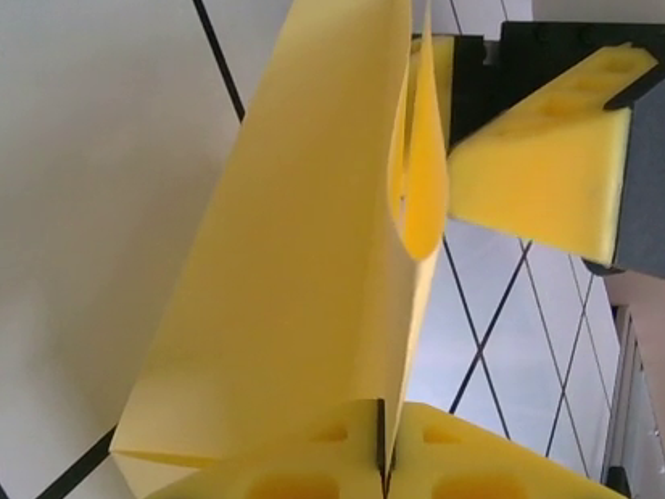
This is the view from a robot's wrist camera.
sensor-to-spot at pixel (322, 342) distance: 12.2 cm
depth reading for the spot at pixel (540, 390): 37.2 cm
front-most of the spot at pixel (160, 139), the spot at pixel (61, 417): the spot at pixel (61, 417)
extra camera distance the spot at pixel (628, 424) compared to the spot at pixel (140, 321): 42.5 cm
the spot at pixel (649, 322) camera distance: 65.0 cm
